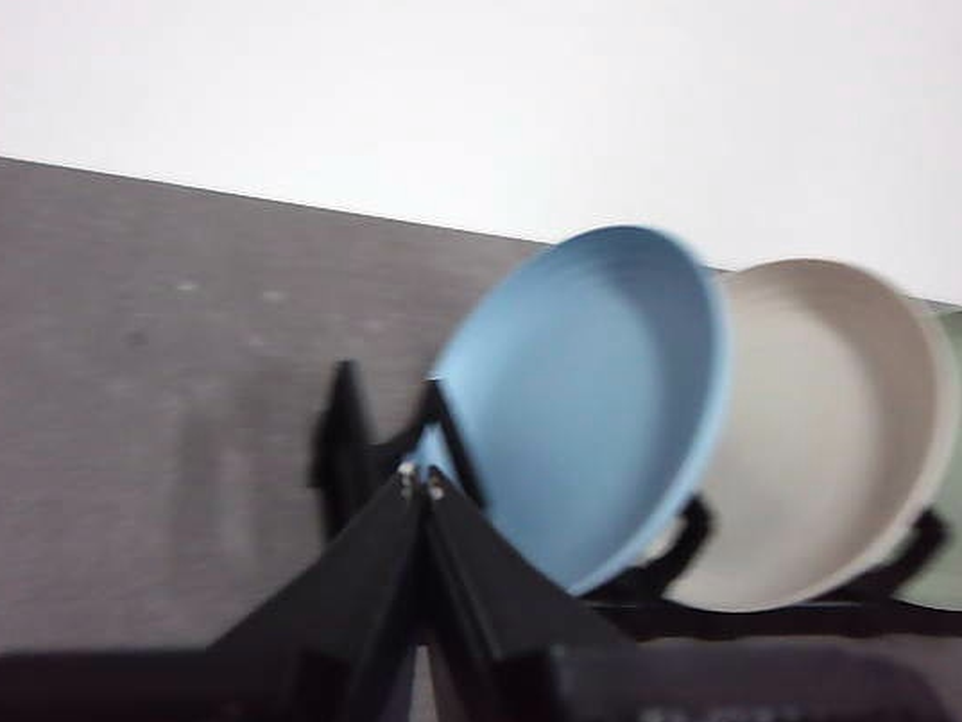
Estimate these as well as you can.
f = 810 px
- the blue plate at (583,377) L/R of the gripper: right
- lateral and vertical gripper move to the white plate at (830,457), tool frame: 8.2 inches right and 5.3 inches down
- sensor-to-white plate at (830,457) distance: 16.2 inches
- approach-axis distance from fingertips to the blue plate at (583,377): 11.0 inches
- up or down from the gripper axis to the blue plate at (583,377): down
